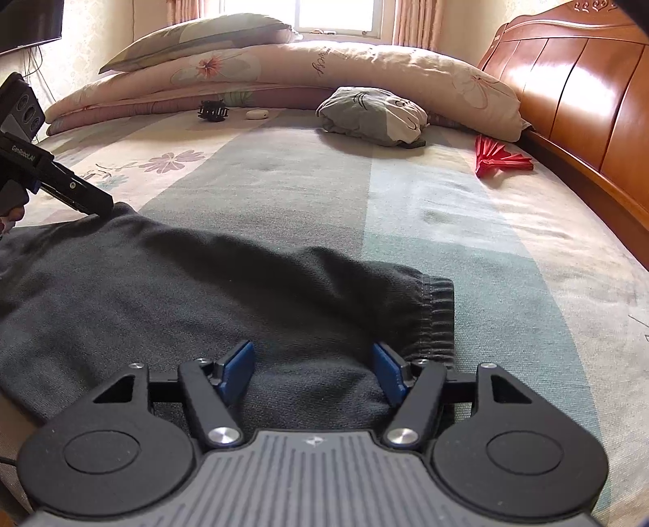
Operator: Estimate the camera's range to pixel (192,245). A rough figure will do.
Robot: 0.21 m
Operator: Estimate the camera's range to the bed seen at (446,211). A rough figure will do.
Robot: 0.30 m
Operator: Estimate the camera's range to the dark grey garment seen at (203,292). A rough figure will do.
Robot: 0.19 m
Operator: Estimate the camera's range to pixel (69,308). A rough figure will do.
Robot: 0.17 m
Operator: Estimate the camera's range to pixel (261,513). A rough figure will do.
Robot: 0.04 m
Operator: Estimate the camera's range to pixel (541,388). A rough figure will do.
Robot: 0.14 m
